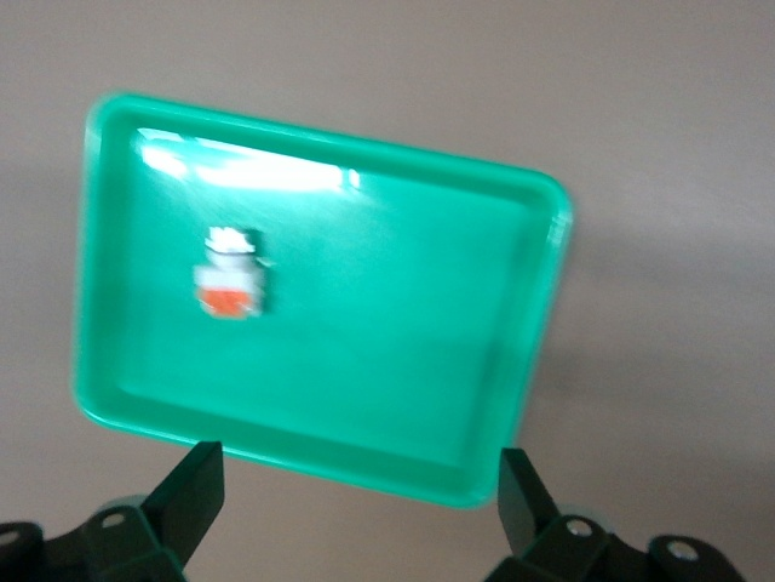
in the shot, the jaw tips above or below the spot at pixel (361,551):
above
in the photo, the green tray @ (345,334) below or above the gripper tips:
above
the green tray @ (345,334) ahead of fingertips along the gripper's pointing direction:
19.8 centimetres
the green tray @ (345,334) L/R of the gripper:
left
